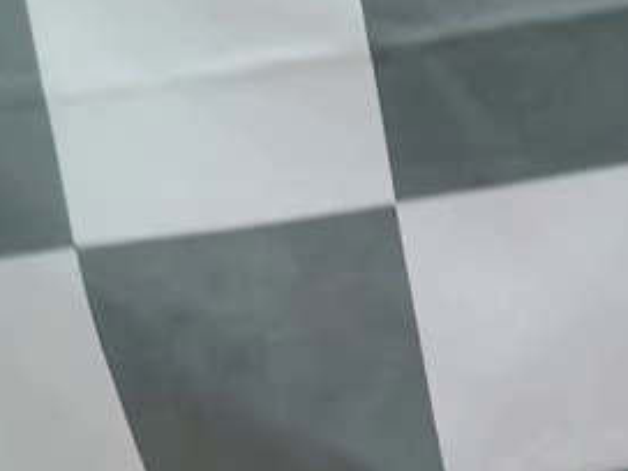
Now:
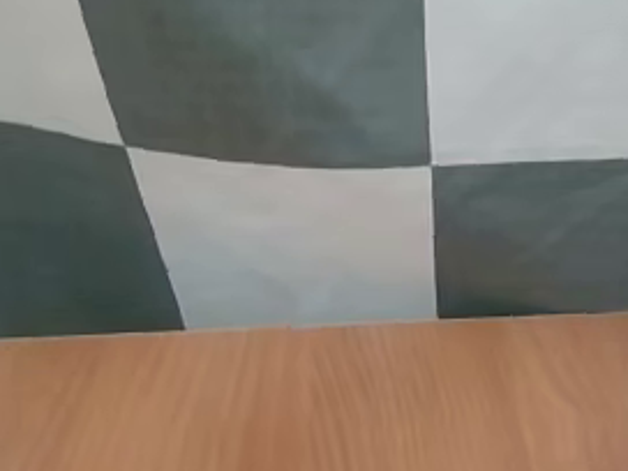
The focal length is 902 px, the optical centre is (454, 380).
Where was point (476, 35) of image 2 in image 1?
[473, 385]
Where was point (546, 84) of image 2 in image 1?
[542, 416]
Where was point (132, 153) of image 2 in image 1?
out of view
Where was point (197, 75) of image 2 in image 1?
[231, 457]
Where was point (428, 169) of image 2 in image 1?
out of view
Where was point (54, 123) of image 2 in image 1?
out of view
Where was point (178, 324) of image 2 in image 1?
out of view
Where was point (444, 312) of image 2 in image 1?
out of view
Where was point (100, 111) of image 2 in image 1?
out of view
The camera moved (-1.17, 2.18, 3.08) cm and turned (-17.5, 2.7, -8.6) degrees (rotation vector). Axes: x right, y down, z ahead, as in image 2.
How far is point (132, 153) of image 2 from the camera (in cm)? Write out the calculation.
Same point in image 1: out of view, so can't triangulate
Depth by eye ≈ 42.7 cm
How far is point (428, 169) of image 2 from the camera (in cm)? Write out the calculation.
Same point in image 1: out of view, so can't triangulate
Depth by eye ≈ 43.0 cm
